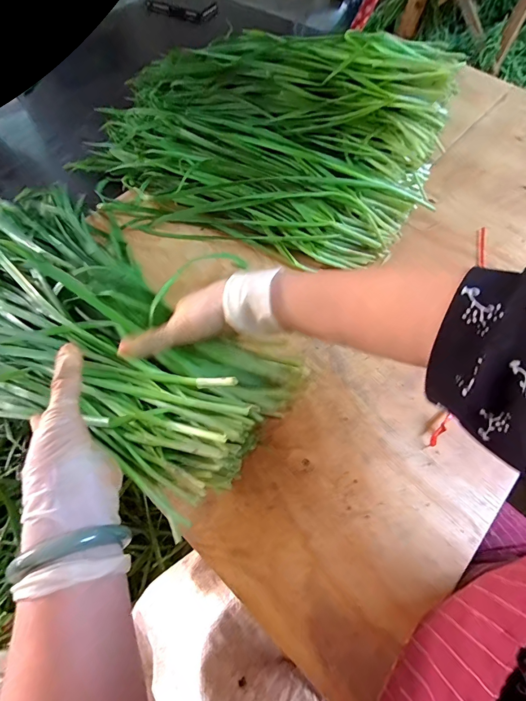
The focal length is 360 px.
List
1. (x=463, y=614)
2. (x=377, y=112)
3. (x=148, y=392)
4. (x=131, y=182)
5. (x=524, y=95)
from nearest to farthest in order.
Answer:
(x=463, y=614)
(x=148, y=392)
(x=377, y=112)
(x=131, y=182)
(x=524, y=95)

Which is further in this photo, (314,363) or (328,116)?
(328,116)

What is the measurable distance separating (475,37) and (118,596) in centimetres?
191.9

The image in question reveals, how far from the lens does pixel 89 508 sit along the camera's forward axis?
230 mm

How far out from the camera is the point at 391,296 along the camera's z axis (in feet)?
0.776

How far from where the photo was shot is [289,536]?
1.088 ft

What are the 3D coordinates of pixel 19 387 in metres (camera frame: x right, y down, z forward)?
(-0.228, 0.035, 0.338)

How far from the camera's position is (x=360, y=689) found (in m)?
0.287

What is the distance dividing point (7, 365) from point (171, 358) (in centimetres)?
15.2

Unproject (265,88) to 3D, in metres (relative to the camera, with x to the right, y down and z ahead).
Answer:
(0.003, -0.362, 0.497)

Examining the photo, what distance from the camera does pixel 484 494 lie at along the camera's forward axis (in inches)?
13.96

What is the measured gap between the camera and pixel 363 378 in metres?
0.405

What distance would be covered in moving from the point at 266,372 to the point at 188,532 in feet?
0.539

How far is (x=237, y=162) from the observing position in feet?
1.628

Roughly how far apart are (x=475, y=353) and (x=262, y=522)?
0.778 ft

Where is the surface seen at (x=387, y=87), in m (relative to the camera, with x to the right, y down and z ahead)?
(0.147, -0.311, 0.426)

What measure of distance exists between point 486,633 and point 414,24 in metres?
2.035

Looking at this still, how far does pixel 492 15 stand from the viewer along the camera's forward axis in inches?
77.50

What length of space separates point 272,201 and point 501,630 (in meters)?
0.452

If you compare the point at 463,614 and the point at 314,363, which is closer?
the point at 463,614

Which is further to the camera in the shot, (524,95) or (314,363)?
(524,95)

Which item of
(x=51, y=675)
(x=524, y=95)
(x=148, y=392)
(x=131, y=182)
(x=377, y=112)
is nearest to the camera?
(x=51, y=675)

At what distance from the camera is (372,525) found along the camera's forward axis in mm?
340
